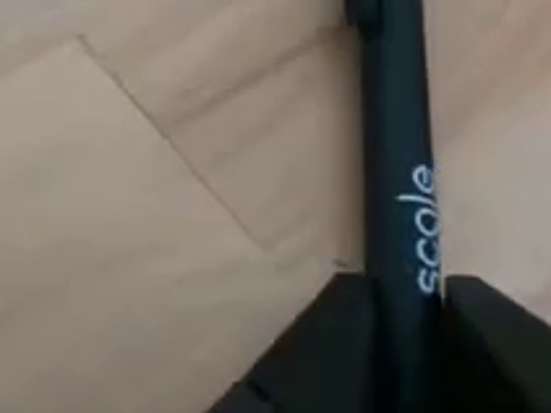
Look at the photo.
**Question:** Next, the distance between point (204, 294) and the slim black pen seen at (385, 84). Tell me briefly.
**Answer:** The 3D distance between point (204, 294) and the slim black pen seen at (385, 84) comes to 1.3 inches.

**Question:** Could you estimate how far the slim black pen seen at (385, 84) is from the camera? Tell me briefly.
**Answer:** The depth of the slim black pen seen at (385, 84) is 4.1 inches.

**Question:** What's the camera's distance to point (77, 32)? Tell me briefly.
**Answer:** Measured from the camera, point (77, 32) is 4.2 inches away.

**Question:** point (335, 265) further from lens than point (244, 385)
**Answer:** yes

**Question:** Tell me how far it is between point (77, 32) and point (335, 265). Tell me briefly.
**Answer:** The distance of point (77, 32) from point (335, 265) is about 1.7 inches.

